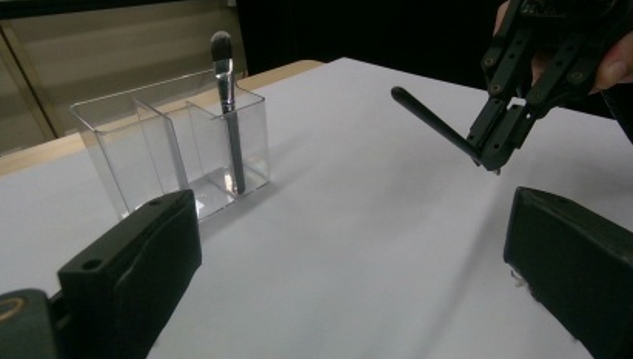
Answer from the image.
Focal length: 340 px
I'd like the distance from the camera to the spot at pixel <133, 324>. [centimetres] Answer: About 6.3 centimetres
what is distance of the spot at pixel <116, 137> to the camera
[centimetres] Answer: About 20.3 centimetres
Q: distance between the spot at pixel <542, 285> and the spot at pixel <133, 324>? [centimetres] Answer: About 9.1 centimetres
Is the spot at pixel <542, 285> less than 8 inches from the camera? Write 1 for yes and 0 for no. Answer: 1
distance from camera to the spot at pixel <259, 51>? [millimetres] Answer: About 1409 millimetres
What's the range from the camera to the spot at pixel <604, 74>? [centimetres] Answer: About 18.5 centimetres
